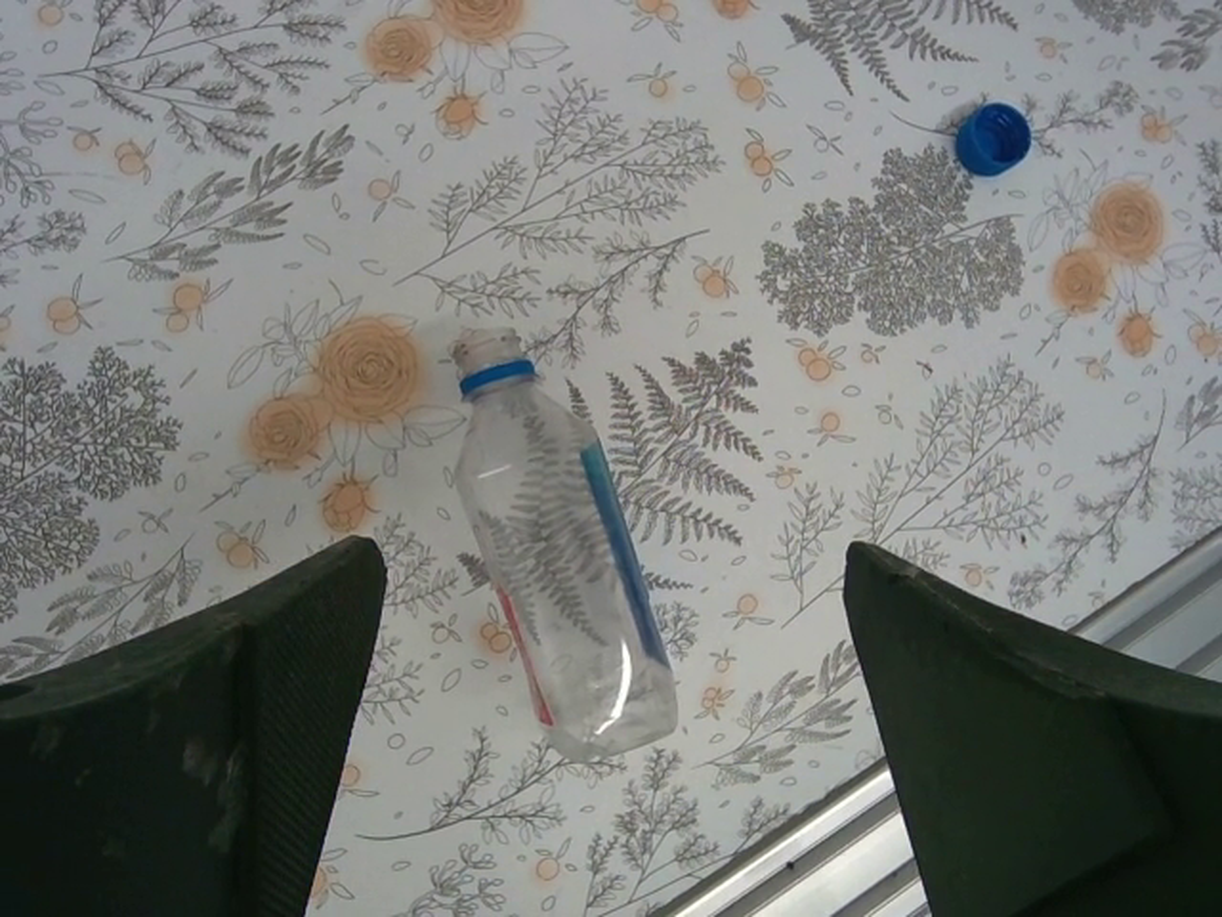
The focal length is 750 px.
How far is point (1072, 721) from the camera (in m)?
0.076
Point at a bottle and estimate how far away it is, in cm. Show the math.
Pixel: (531, 476)
Opposite edges: (486, 561), (622, 516)
Apparent span = √((622 - 486)² + (561 - 516)²) = 143 px
Actual span ≈ 5.3 cm
Depth = focal length × actual span / apparent span = 750 × 5.3 / 143 = 27.8 cm
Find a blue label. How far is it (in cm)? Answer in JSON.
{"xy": [592, 457], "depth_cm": 28.8}
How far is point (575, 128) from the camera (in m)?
0.330
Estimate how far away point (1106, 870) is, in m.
0.071
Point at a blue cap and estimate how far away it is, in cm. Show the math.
Pixel: (995, 138)
Opposite edges: (966, 168), (1021, 112)
Apparent span = √((1021 - 966)² + (168 - 112)²) = 78 px
Actual span ≈ 3.6 cm
Depth = focal length × actual span / apparent span = 750 × 3.6 / 78 = 34.6 cm
